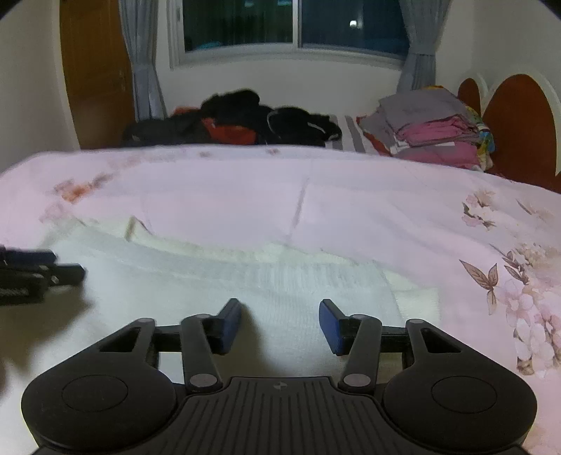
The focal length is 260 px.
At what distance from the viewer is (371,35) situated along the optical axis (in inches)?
47.80

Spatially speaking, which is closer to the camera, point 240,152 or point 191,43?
point 240,152

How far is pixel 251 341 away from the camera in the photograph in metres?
0.150

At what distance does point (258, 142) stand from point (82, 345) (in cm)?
97.8

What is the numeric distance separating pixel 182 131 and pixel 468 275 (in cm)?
108.1

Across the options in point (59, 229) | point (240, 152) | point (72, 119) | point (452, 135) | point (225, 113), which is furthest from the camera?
point (72, 119)

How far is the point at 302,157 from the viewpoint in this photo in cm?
35.0

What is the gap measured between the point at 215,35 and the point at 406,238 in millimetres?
1885

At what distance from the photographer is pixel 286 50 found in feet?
4.470

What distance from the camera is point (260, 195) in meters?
0.277

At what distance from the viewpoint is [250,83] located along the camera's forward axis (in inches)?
59.28

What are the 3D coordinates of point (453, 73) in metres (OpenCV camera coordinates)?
(1.156, -1.126, 1.168)

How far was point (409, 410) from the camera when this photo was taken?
0.140 feet

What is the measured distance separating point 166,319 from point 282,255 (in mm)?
102

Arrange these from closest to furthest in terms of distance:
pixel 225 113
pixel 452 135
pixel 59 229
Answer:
pixel 59 229 < pixel 452 135 < pixel 225 113

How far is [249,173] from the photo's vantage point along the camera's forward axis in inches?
12.40

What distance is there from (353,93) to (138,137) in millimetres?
1329

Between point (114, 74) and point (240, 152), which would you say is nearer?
point (240, 152)

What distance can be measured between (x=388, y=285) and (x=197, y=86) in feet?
6.145

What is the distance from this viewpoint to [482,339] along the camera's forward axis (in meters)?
0.148

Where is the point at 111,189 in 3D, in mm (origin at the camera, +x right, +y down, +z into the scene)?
(-231, -73, 298)

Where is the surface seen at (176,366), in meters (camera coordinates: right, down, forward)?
(-0.056, 0.068, 0.122)

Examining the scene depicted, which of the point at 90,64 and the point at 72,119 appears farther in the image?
the point at 72,119
